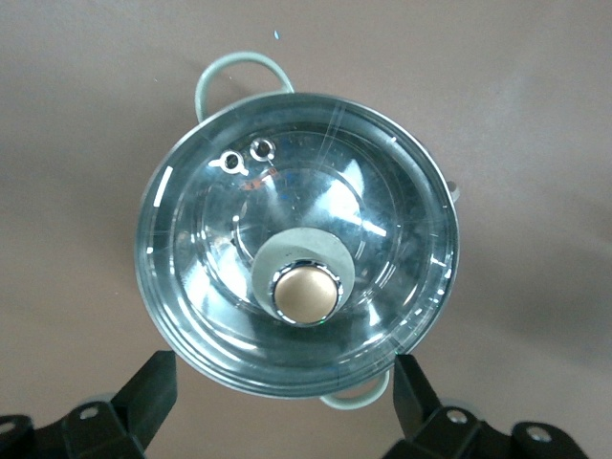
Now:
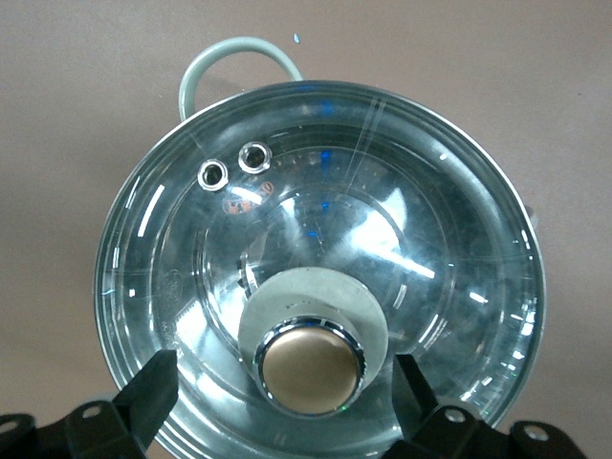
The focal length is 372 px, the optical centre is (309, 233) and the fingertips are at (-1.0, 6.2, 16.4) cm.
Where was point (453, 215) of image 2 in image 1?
[401, 188]
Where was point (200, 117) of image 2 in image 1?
[219, 117]
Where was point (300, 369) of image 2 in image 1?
[299, 294]
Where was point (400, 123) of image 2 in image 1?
[364, 125]
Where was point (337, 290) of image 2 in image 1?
[321, 242]
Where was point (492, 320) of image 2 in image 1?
[425, 266]
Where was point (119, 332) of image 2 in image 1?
[151, 277]
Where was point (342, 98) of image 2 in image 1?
[322, 104]
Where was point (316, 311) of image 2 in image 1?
[308, 256]
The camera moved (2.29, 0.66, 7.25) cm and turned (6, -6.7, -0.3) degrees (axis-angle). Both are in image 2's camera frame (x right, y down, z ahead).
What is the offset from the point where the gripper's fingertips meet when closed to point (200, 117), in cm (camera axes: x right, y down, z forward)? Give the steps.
In image 1: (219, 117)
Lens distortion: small
Corrected for the turn = (219, 117) rotated by (-6, 6.7, 0.3) degrees = (266, 160)
Disparity in x = 266 − 200 = 66 px
Pixels from centre = 266 − 309 = -43 px
Depth = (focal length × move right − pixels from centre × move ahead) / disparity = (372 × 2.29 − (-43) × 7.25) / 66 = (851.88 − (-311.75)) / 66 = 1163.63 / 66 = 17.6 cm
Right of the camera = (x − centre x) × depth / focal length = (200 − 309) × 17.6 / 372 = -5.2 cm
Down from the camera = (y − centre y) × depth / focal length = (117 − 233) × 17.6 / 372 = -5.5 cm
Offset = (right, down, depth) − fingertips = (-5.2, -5.5, 17.6) − (-1.0, 6.2, 16.4) = (-4.2, -11.7, 1.2) cm
Between the fingers? no
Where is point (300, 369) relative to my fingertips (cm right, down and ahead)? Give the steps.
In image 1: (299, 294)
Lens distortion: small
Corrected for the turn = (299, 294) rotated by (-6, 6.7, 0.3) degrees = (342, 335)
Disparity in x = 342 − 300 = 42 px
Pixels from centre = 342 − 309 = 33 px
Depth = (focal length × move right − pixels from centre × move ahead) / disparity = (372 × 2.29 − 33 × 7.25) / 42 = (851.88 − 239.25) / 42 = 612.63 / 42 = 14.6 cm
Right of the camera = (x − centre x) × depth / focal length = (300 − 309) × 14.6 / 372 = -0.4 cm
Down from the camera = (y − centre y) × depth / focal length = (369 − 233) × 14.6 / 372 = 5.3 cm
Offset = (right, down, depth) − fingertips = (-0.4, 5.3, 14.6) − (-1.0, 6.2, 16.4) = (0.6, -0.9, -1.8) cm
Between the fingers? maybe
